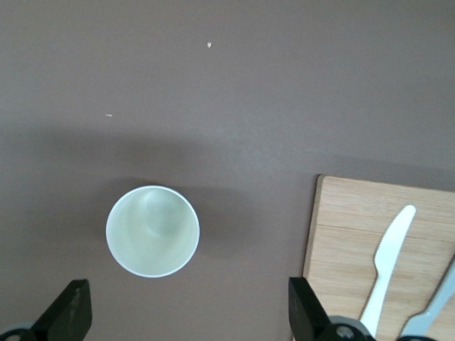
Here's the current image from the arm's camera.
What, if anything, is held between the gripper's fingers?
Nothing is held between the gripper's fingers.
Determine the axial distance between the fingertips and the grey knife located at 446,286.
17.7cm
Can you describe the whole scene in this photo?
The photo looks down on a plain grey-brown surface with a round, pale container on it and a light wooden board at the right. Two pale plastic-looking knives lie on the board. Dark gripper parts show along the bottom edge.
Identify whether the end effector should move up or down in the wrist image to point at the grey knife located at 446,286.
Down
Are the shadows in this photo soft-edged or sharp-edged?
The shadows are soft-edged.
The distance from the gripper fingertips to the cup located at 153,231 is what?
19.7cm
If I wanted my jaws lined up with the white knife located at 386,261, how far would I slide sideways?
Right: 19.7cm
